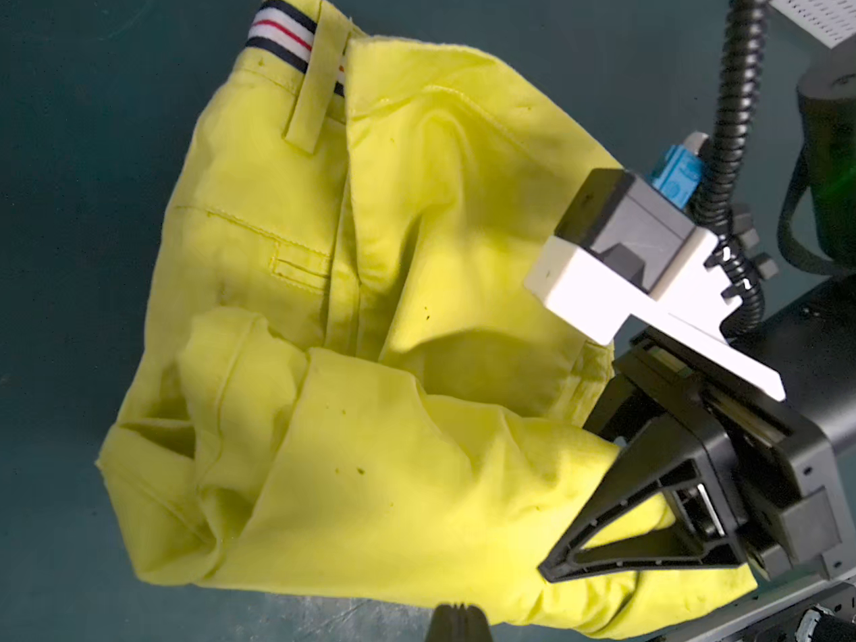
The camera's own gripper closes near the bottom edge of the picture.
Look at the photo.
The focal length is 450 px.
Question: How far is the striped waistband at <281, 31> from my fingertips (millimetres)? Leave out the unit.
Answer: 189

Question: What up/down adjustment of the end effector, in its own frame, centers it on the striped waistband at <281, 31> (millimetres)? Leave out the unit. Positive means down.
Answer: -119

